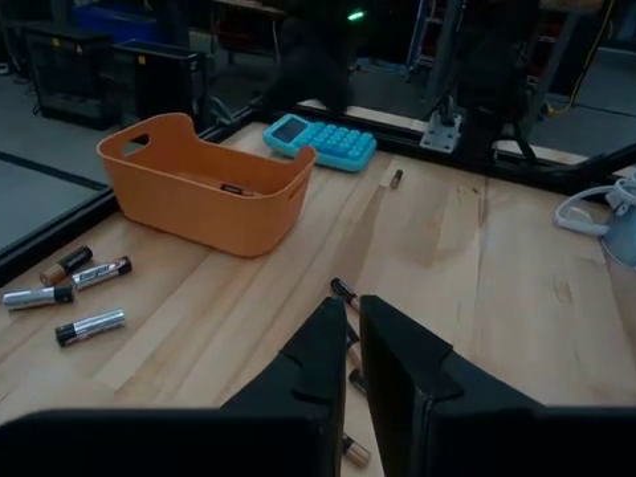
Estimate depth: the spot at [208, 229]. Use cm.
41.3 cm

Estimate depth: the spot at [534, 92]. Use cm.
294.2 cm

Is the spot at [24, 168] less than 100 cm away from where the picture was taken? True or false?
false

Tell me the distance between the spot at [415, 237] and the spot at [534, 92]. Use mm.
2977 mm

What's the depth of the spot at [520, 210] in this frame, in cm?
56.8 cm

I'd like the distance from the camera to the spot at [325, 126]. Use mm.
676 mm

